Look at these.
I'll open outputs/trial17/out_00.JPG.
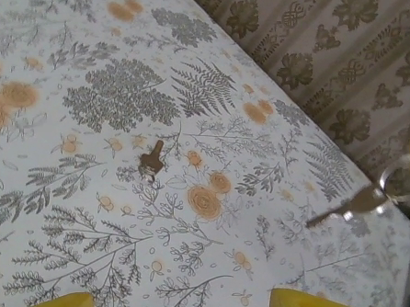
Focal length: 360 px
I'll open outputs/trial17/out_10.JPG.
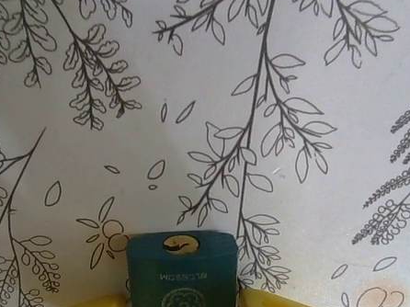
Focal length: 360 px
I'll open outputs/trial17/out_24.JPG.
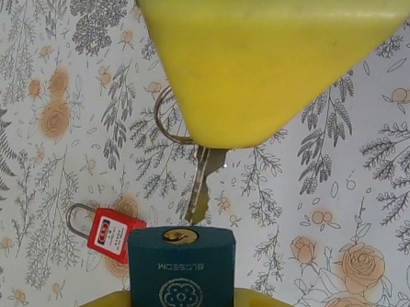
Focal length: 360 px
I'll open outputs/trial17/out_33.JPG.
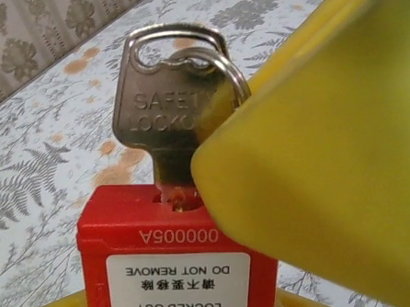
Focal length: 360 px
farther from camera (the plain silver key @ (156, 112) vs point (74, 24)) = Point (74, 24)
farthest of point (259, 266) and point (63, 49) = Point (63, 49)
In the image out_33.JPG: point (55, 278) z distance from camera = 13 inches
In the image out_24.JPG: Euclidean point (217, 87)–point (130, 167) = 12 inches
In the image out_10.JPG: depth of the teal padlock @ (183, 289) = 3 inches
